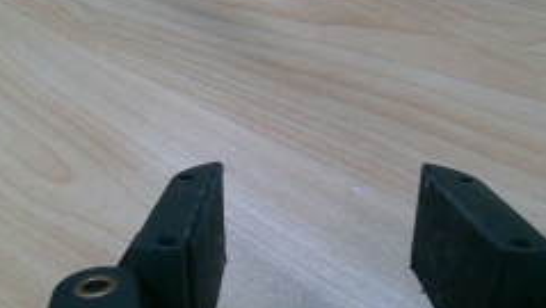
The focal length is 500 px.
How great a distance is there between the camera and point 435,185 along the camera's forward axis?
0.092 meters

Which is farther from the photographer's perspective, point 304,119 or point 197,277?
point 304,119

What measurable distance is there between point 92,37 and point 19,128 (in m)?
0.051

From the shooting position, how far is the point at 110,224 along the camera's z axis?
13.9 cm

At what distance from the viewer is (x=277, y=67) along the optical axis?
0.611 feet

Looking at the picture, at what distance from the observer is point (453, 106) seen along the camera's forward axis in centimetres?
17.5

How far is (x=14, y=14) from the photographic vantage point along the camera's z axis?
0.205m

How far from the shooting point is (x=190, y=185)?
9.1 cm

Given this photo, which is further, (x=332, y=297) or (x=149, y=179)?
(x=149, y=179)

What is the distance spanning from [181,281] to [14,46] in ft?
0.521

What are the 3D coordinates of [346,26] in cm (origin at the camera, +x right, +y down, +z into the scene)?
(3.0, -5.1, 20.4)

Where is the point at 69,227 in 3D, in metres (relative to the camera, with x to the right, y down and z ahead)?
(-0.057, 0.021, 0.138)

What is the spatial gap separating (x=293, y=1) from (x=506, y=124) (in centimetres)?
10.1

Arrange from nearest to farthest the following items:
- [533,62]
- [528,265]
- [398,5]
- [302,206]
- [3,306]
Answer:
[528,265] < [3,306] < [302,206] < [533,62] < [398,5]

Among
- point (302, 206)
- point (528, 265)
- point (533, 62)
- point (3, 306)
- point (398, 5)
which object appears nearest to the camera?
point (528, 265)

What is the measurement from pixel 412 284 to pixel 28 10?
0.599 ft

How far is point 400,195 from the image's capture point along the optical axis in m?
0.148

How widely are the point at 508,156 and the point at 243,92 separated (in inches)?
3.59

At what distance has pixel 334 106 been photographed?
17.3 cm

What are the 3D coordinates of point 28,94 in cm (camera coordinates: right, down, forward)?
(-8.4, -2.0, 17.4)

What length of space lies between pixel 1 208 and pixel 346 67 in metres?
0.124

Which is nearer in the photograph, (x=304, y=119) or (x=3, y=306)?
(x=3, y=306)

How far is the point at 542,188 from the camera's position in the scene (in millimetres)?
151
